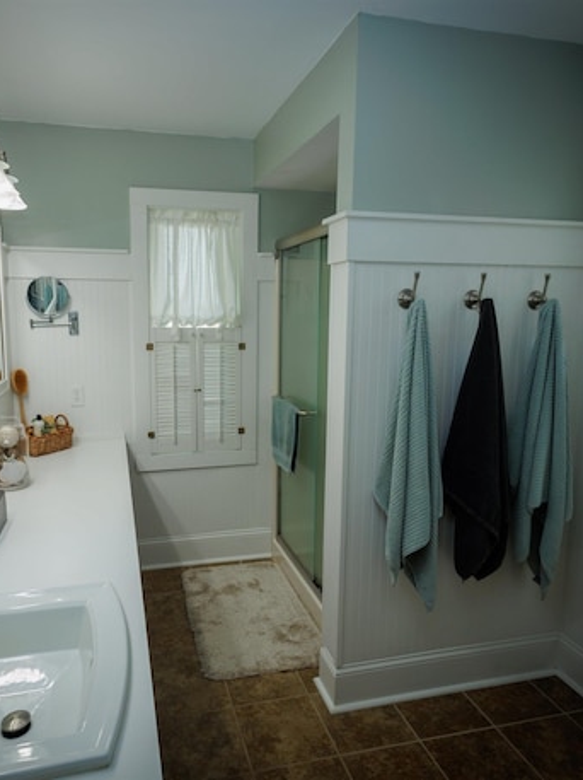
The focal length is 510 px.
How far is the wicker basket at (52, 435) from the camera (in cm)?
263.9
